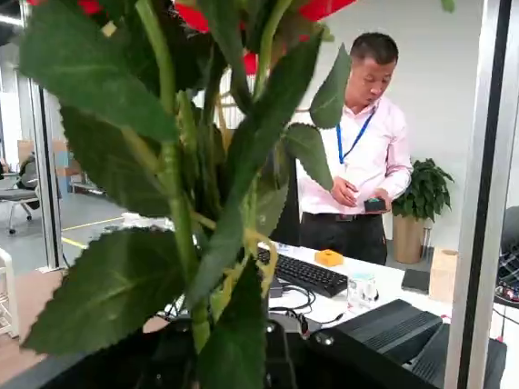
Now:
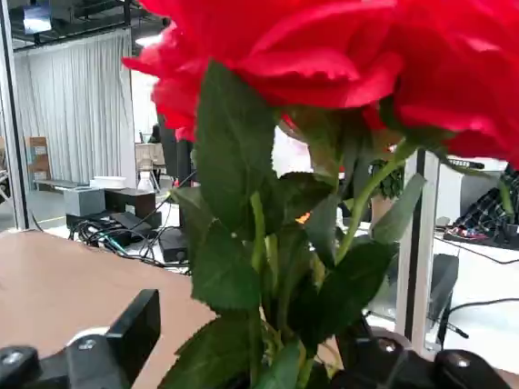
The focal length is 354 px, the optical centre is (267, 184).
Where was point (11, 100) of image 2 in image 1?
[44, 142]
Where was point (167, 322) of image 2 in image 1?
out of view
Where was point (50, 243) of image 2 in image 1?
hidden
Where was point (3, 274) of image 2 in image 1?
hidden
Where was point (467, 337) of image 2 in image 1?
out of view
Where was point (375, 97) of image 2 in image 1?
out of view
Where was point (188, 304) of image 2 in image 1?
hidden
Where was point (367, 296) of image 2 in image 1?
moved
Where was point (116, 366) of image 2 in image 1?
on the gripper
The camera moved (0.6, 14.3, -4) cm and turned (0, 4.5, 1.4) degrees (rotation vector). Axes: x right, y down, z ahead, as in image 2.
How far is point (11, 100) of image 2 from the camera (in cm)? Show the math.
In image 1: (44, 142)
Lens distortion: small
With the camera's turn undone = (44, 142) rotated by (0, -4.5, -1.4) degrees = (2, 146)
Parallax in y = 146 - 100 = 46 px
Pixels from centre = 146 - 184 = -38 px
Depth = (focal length · move down - pixels from centre · move ahead) / parallax = (354 · 14.3 - (-38) · (-4)) / 46 = (5062.2 - 152) / 46 = 4910.2 / 46 = 106.7 cm
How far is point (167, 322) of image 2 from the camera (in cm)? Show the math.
In image 1: out of view, so can't triangulate
Depth ≈ 59.1 cm
